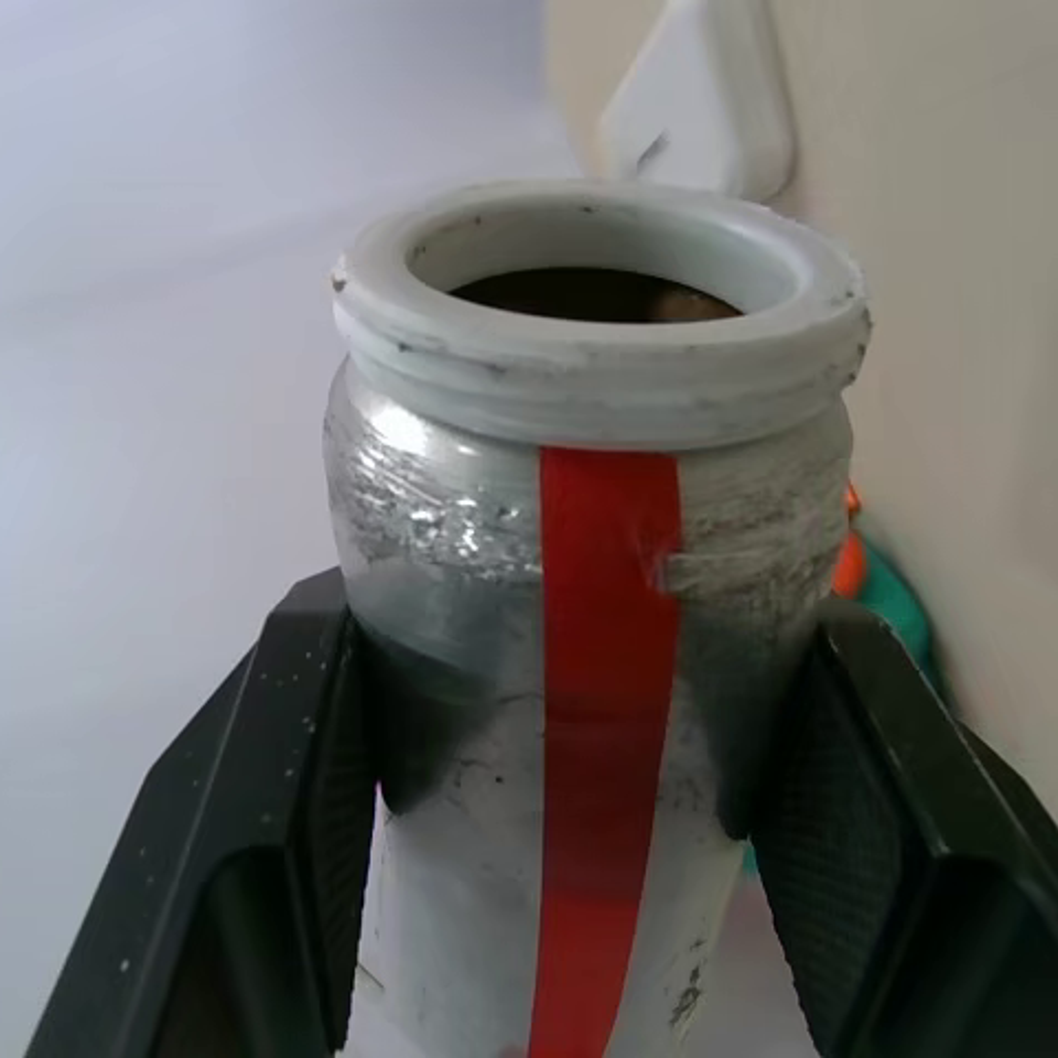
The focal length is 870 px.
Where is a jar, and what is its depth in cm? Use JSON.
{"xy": [463, 417], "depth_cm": 5.9}
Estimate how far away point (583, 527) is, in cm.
5.9
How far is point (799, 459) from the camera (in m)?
0.062
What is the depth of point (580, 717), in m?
0.065
